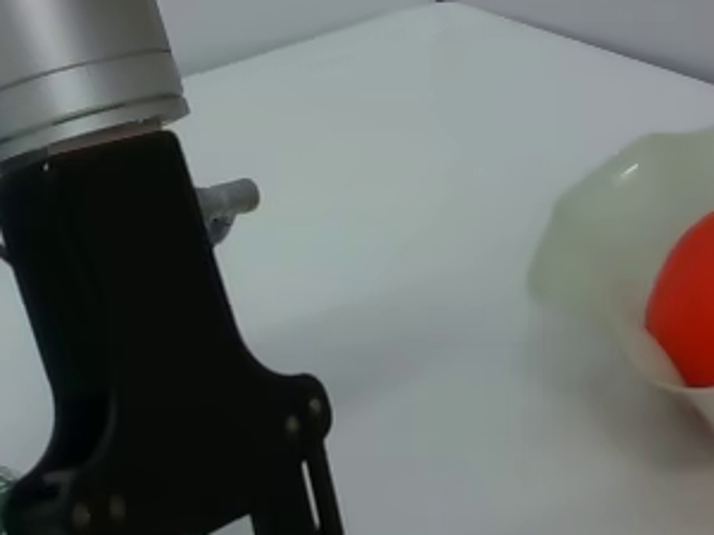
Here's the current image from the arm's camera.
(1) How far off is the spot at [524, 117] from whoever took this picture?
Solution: 76.8 centimetres.
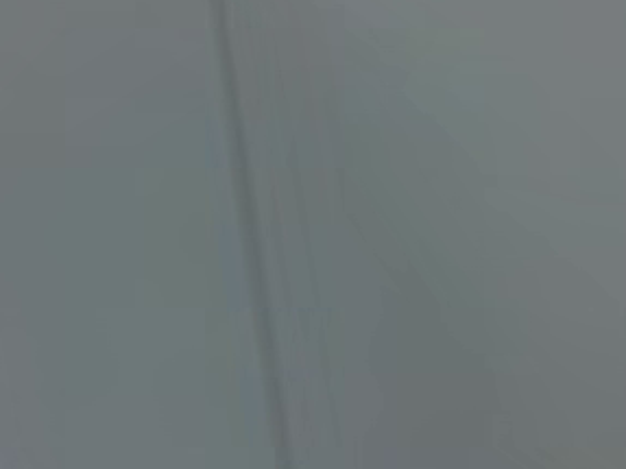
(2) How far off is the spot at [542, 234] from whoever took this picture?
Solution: 42.6 centimetres.
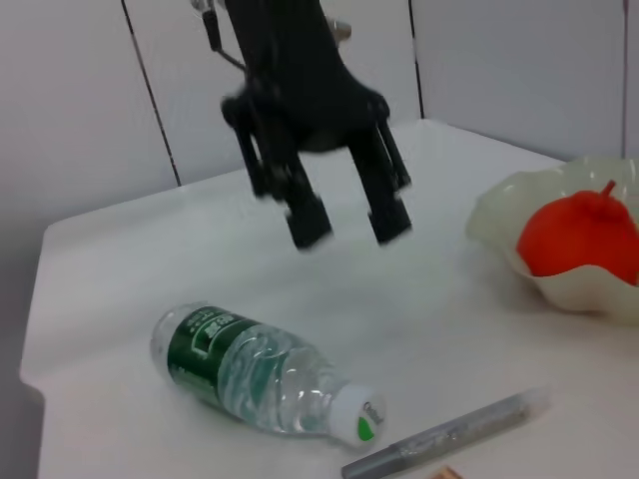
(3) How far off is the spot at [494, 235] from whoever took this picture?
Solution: 47.8 centimetres.
